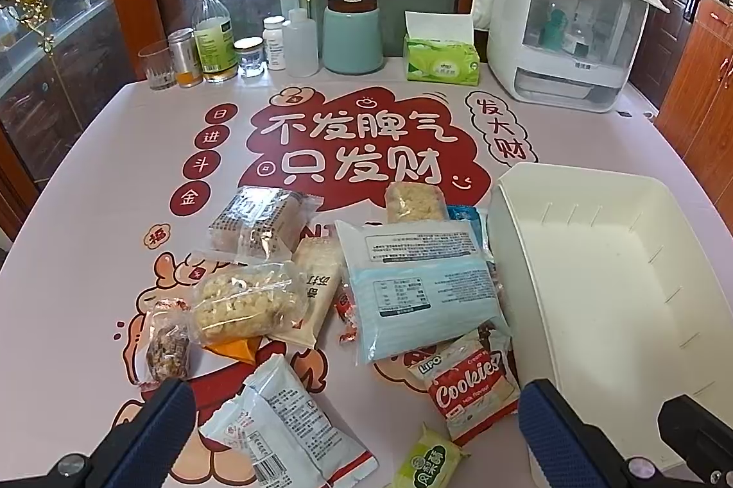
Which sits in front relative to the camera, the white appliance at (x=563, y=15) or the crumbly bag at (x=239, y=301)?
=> The crumbly bag
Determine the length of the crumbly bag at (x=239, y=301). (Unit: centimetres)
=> 9.9 cm
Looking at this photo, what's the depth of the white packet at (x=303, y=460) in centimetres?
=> 25.7 cm
